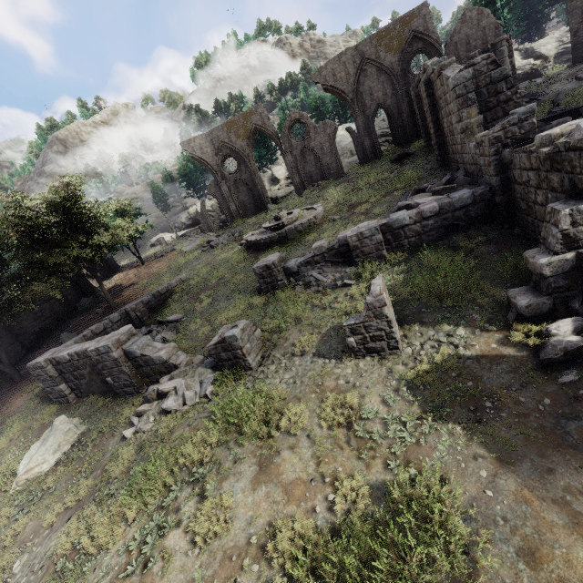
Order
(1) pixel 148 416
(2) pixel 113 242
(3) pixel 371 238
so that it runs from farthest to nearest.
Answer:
(2) pixel 113 242
(3) pixel 371 238
(1) pixel 148 416

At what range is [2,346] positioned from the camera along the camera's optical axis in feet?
69.2

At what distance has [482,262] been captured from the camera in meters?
9.31

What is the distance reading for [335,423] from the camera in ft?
22.0

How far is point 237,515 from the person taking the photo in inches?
219

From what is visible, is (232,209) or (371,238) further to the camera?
(232,209)

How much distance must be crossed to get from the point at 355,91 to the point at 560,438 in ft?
102

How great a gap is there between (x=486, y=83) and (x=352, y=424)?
48.8ft

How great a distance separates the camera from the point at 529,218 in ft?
29.1

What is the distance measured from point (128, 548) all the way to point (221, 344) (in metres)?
5.14

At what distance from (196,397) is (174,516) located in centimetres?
368

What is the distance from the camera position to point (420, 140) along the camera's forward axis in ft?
84.7

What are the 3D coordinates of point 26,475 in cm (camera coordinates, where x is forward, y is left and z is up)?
(1000, 908, -630)

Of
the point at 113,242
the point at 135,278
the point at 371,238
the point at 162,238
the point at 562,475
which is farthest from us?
the point at 162,238

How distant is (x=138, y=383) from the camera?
1161 cm

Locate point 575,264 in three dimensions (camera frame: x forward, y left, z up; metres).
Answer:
(6.28, -6.11, 0.58)

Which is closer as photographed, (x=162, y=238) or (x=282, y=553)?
(x=282, y=553)

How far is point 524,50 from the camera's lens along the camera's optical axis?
1352 inches

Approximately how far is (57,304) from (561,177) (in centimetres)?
3412

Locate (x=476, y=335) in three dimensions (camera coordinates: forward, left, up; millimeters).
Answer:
(7414, -4715, -1124)

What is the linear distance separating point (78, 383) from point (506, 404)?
1584 cm

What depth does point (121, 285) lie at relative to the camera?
93.8ft
